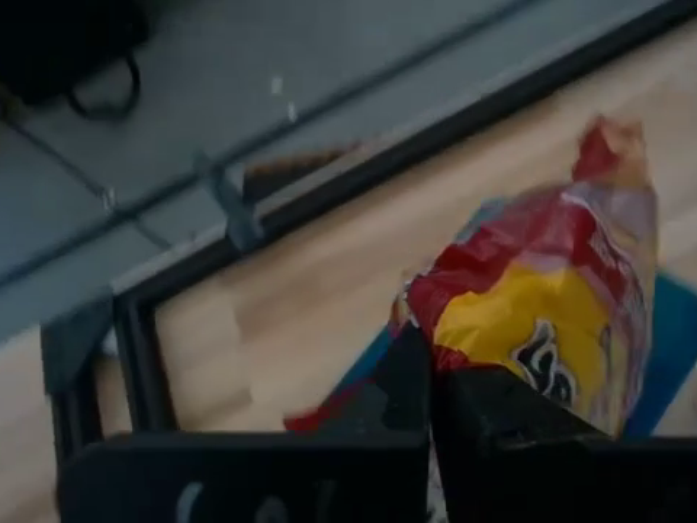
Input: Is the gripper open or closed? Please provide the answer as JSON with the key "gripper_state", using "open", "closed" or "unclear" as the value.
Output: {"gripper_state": "closed"}
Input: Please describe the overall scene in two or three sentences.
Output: The photo shows a blurry, tilted view of a light wood-toned surface bordered by a dark frame, with a grey area beyond it. A shiny, crinkled packet rests at the dark gripper, with a flat item partly visible beneath it. A dark object with a loop is visible in the upper left corner.
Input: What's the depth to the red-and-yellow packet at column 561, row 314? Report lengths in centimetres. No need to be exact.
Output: That's 9 cm.
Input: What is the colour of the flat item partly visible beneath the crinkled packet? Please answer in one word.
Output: Blue
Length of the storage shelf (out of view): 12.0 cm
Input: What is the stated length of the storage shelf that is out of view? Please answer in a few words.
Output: 12.0 cm
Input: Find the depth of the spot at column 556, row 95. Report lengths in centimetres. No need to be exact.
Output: It's roughly 36 cm from the lens.
